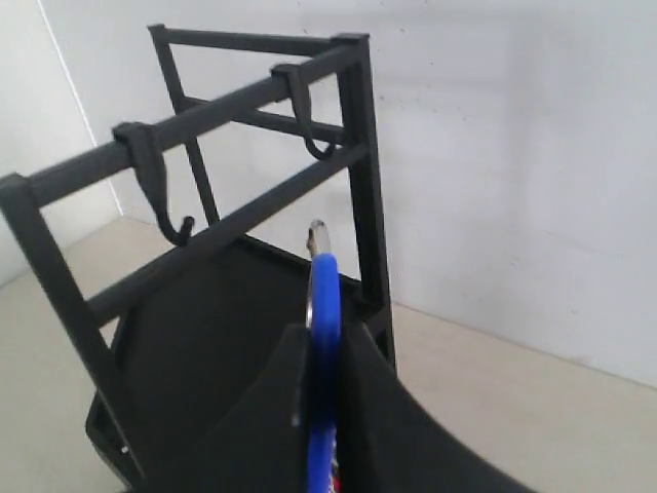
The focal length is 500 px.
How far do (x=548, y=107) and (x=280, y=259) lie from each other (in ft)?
0.917

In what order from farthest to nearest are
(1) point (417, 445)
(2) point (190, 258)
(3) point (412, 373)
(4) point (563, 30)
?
(3) point (412, 373) > (4) point (563, 30) > (2) point (190, 258) > (1) point (417, 445)

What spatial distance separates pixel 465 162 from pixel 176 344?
327 millimetres

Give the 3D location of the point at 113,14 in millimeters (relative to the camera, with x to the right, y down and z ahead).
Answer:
(-302, -298, 723)

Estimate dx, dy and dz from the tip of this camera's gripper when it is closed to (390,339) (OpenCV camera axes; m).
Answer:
(0.055, 0.066, 0.314)

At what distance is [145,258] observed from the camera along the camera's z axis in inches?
33.70

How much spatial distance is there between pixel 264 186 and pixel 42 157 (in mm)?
415

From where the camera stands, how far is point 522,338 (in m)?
0.587

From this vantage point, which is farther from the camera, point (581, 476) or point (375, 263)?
point (581, 476)

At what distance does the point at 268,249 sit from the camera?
0.510 metres

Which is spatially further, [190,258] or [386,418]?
[190,258]

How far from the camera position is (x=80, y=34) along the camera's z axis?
78.9cm

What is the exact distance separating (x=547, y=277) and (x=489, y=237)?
0.231 ft

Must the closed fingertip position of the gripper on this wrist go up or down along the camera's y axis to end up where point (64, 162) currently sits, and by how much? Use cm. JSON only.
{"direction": "up", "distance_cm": 5.6}

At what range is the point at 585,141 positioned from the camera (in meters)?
0.442

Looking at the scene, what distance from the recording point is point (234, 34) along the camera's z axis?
0.380m

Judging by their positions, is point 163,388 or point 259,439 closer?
point 259,439

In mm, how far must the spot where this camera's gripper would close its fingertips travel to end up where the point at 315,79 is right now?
202

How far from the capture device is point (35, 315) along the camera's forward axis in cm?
76.3

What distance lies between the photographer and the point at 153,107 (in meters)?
0.775

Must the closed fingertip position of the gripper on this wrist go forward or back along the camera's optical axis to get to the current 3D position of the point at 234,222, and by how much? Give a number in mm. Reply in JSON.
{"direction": "forward", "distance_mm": 146}

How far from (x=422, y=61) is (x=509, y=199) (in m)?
0.162

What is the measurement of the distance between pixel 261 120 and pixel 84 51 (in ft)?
1.798

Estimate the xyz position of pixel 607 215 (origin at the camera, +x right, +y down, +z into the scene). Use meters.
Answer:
(0.254, -0.009, 0.463)

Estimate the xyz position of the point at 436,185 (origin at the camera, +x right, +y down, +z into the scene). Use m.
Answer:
(0.119, -0.043, 0.550)

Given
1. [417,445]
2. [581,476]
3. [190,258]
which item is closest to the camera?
[417,445]

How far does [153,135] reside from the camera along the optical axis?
21.7 cm
